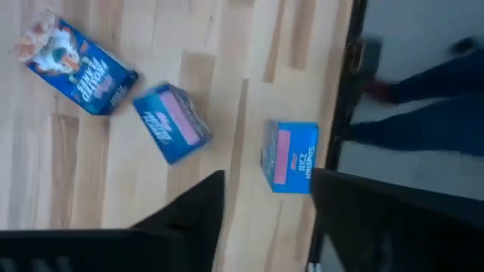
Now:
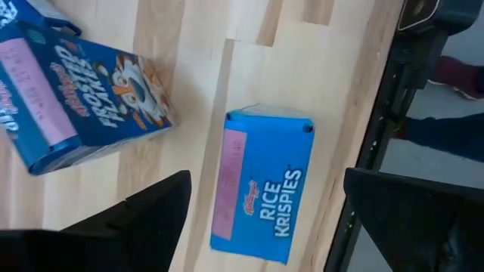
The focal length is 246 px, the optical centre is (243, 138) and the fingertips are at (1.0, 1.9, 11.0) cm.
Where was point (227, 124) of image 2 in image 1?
[279, 130]
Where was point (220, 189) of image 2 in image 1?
[278, 159]
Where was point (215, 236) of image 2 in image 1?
[276, 184]
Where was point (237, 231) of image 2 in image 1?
[288, 179]
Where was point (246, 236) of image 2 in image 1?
[292, 180]
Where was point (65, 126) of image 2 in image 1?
[194, 136]
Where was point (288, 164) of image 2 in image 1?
[309, 143]
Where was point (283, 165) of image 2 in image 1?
[307, 144]
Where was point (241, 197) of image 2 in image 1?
[289, 162]
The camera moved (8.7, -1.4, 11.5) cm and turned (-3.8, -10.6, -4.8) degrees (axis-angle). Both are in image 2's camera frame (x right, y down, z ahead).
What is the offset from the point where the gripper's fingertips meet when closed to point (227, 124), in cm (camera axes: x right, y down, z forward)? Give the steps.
In image 1: (279, 130)
Lens distortion: small
Without the rotation = (279, 130) rotated by (3.8, 10.6, 4.8) degrees = (329, 118)
Parallax in x = 329 - 227 = 102 px
Pixels from centre = 329 - 243 = 86 px
Depth = (focal length * move right - pixels from centre * move ahead) / parallax = (246 * 8.7 - 86 * 11.5) / 102 = (2140.2 - 989) / 102 = 1151.2 / 102 = 11.3 cm
Right of the camera = (x - centre x) * depth / focal length = (227 - 243) * 11.3 / 246 = -0.7 cm
Down from the camera = (y - centre y) * depth / focal length = (124 - 138) * 11.3 / 246 = -0.6 cm
Offset = (right, down, depth) - fingertips = (-0.7, -0.6, 11.3) - (1.0, 1.9, 11.0) = (-1.7, -2.5, 0.3) cm
If I closed now, would that point be between the fingertips? no
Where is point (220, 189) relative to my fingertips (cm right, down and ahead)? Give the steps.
In image 1: (278, 159)
Lens distortion: small
Without the rotation = (278, 159) rotated by (3.8, 10.6, 4.8) degrees = (325, 148)
Parallax in x = 325 - 220 = 105 px
Pixels from centre = 325 - 243 = 82 px
Depth = (focal length * move right - pixels from centre * move ahead) / parallax = (246 * 8.7 - 82 * 11.5) / 105 = (2140.2 - 943) / 105 = 1197.2 / 105 = 11.4 cm
Right of the camera = (x - centre x) * depth / focal length = (220 - 243) * 11.4 / 246 = -1.1 cm
Down from the camera = (y - centre y) * depth / focal length = (189 - 138) * 11.4 / 246 = 2.4 cm
Offset = (right, down, depth) - fingertips = (-1.1, 2.4, 11.4) - (1.0, 1.9, 11.0) = (-2.1, 0.5, 0.4) cm
If I closed now, would that point be between the fingertips? maybe
